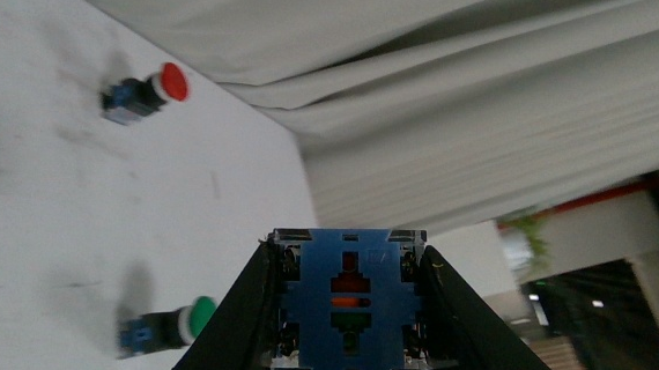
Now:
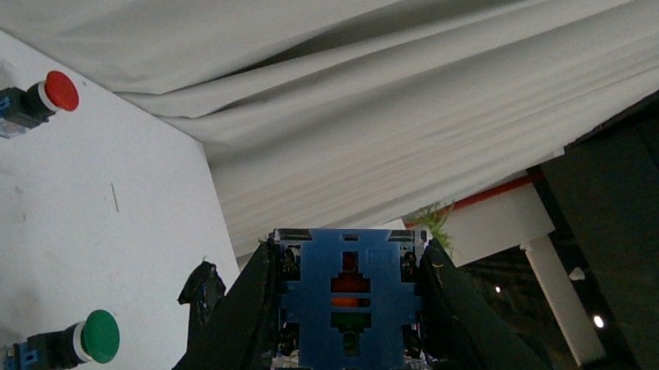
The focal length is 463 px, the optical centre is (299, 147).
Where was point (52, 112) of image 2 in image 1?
[163, 102]
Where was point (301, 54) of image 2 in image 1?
[402, 46]
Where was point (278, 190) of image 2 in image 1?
[368, 184]
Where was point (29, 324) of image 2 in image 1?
[142, 302]
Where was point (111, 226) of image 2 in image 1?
[212, 213]
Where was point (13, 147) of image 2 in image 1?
[129, 134]
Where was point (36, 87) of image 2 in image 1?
[150, 78]
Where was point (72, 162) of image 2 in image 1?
[178, 150]
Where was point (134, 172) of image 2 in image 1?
[233, 162]
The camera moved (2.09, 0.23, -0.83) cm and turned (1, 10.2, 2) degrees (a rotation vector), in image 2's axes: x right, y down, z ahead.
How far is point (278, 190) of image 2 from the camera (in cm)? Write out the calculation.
Match in image 1: (368, 184)
Lens distortion: small
With the camera's turn undone = (368, 184) rotated by (-1, -10.2, -2) degrees = (286, 191)
Shift in x = 286 - 278 = 8 px, too small to triangulate
Depth ≈ 105.1 cm
